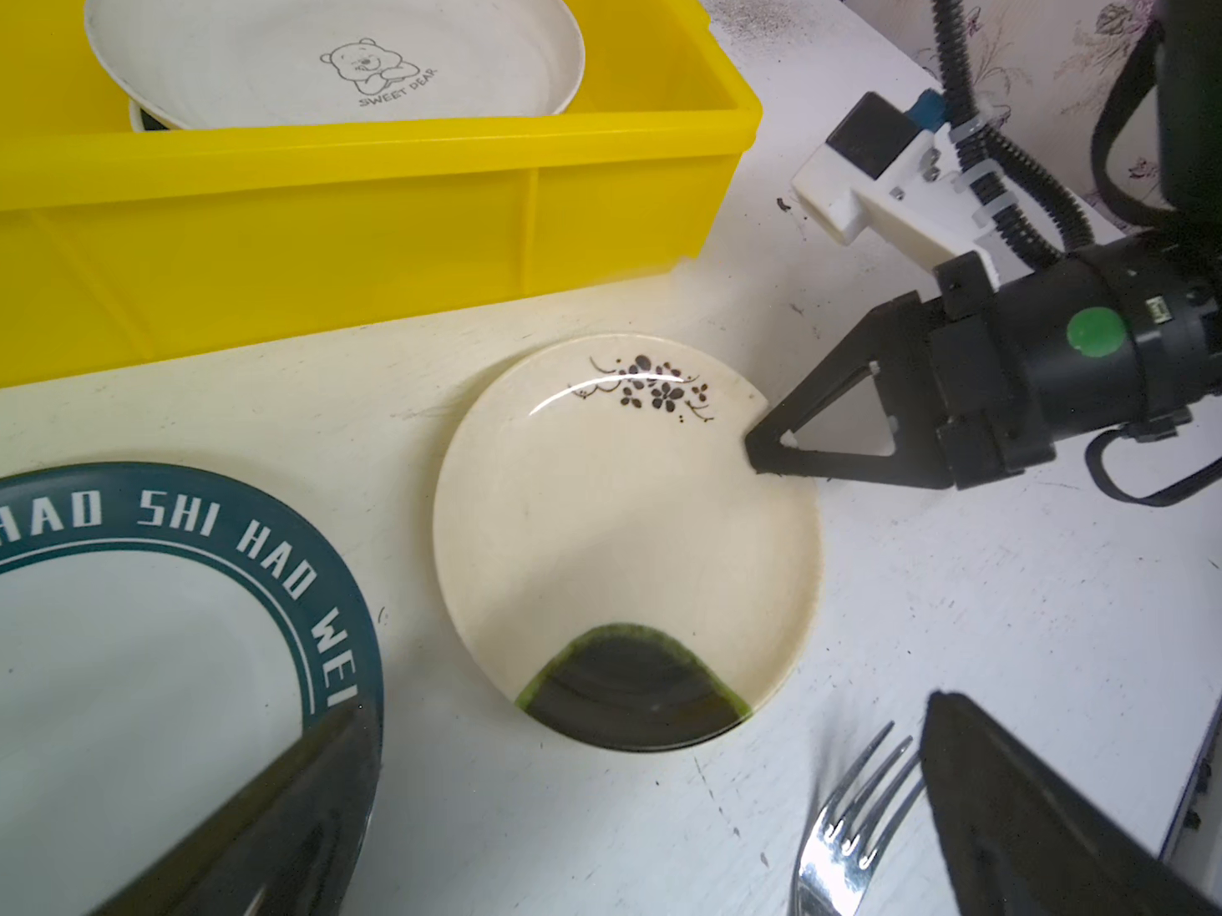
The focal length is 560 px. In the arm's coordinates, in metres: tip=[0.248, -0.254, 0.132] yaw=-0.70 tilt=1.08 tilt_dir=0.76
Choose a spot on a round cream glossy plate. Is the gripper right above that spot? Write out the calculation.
Round cream glossy plate: at (629, 563)
Going straight down, the gripper lands at: (575, 779)
Error right in the image ≈ 0.017 m
Error up in the image ≈ 0.072 m
Image right, in the arm's axes = (cos(yaw), sin(yaw)) = (cos(-0.70), sin(-0.70)) = (0.765, -0.644)
Image up, in the arm's axes = (-sin(yaw), cos(yaw)) = (0.644, 0.765)
Move = error right × image right + error up × image up = 0.017 × (0.765, -0.644) + 0.072 × (0.644, 0.765) = (0.059, 0.044) m
Goal = tip + move = (0.248, -0.254) + (0.059, 0.044) = (0.307, -0.210) m
Length of the move = √(0.059² + 0.044²) = 0.074 m
Lined up (within 0.02 m)? 0.074 ≥ 0.02, so no
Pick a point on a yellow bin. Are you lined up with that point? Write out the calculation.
Yellow bin: at (73, 245)
Going straight down, the gripper lands at: (575, 779)
Error right in the image ≈ -0.174 m
Error up in the image ≈ 0.128 m
Image right, in the arm's axes = (cos(yaw), sin(yaw)) = (cos(-0.70), sin(-0.70)) = (0.765, -0.644)
Image up, in the arm's axes = (-sin(yaw), cos(yaw)) = (0.644, 0.765)
Move = error right × image right + error up × image up = -0.174 × (0.765, -0.644) + 0.128 × (0.644, 0.765) = (-0.051, 0.210) m
Goal = tip + move = (0.248, -0.254) + (-0.051, 0.210) = (0.197, -0.044) m
Length of the move = √((-0.051)² + 0.210²) = 0.216 m
Lined up (within 0.02 m)? 0.216 ≥ 0.02, so no
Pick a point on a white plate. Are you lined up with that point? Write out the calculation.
White plate: at (256, 20)
Going straight down, the gripper lands at: (575, 779)
Error right in the image ≈ -0.181 m
Error up in the image ≈ 0.287 m
Image right, in the arm's axes = (cos(yaw), sin(yaw)) = (cos(-0.70), sin(-0.70)) = (0.765, -0.644)
Image up, in the arm's axes = (-sin(yaw), cos(yaw)) = (0.644, 0.765)
Move = error right × image right + error up × image up = -0.181 × (0.765, -0.644) + 0.287 × (0.644, 0.765) = (0.046, 0.336) m
Goal = tip + move = (0.248, -0.254) + (0.046, 0.336) = (0.294, 0.082) m
Length of the move = √(0.046² + 0.336²) = 0.339 m
Lined up (within 0.02 m)? 0.339 ≥ 0.02, so no
